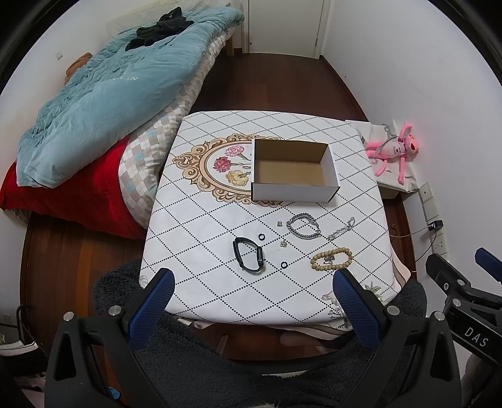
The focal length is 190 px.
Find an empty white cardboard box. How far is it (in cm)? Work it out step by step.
Position in the image: (293, 171)
Opposite edges: (253, 170), (336, 172)
Size in pixels = √((336 - 253)² + (172 - 170)²) = 83 px
Physical size ≈ 19.3 cm
Depth = focal length · physical size / size in pixels = 190 · 19.3 / 83 = 44.2 cm
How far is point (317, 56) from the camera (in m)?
1.71
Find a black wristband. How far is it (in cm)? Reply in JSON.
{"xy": [248, 255], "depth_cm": 37.7}
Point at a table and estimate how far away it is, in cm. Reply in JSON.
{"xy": [204, 226], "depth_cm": 40.0}
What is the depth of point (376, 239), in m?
0.39
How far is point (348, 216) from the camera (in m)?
0.41
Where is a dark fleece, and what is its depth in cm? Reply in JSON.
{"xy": [235, 370], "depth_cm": 24.9}
